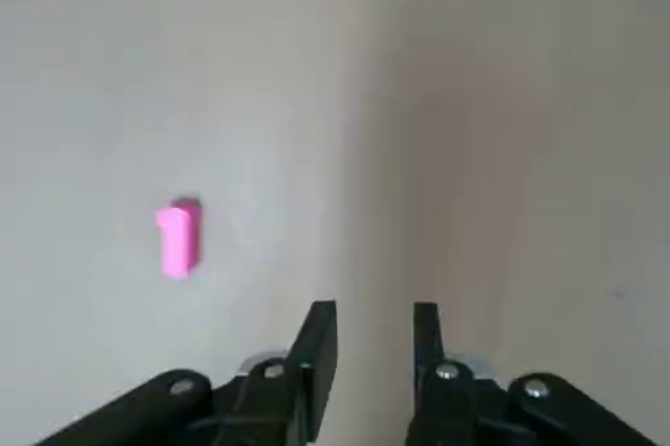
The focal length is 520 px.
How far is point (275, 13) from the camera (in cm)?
25.6
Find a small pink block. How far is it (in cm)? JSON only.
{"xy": [177, 237], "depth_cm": 26.5}
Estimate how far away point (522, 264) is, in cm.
26.9
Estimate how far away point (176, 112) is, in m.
0.266
